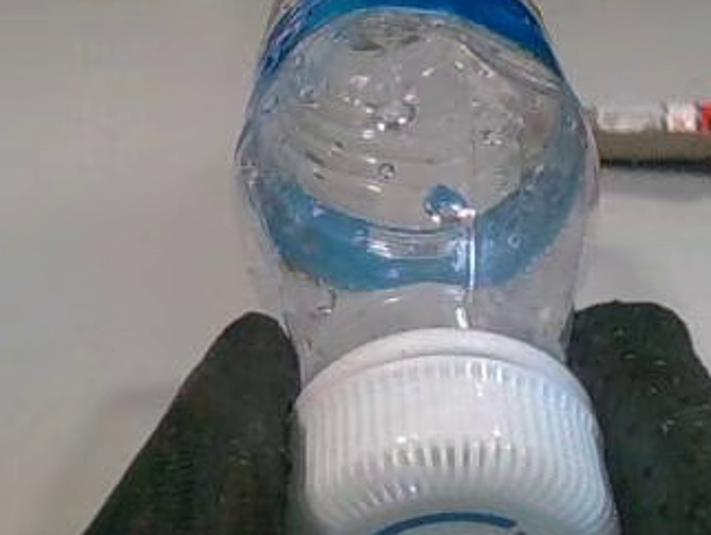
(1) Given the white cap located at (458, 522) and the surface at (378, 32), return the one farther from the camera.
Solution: The surface at (378, 32).
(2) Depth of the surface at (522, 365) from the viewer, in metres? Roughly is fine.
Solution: 0.08 m.
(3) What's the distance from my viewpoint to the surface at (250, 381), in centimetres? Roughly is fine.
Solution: 8 cm.
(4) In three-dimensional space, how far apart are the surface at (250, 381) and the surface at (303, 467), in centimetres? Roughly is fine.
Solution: 1 cm.
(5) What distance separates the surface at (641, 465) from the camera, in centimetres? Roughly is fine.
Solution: 7 cm.
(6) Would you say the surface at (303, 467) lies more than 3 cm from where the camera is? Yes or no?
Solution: Yes.
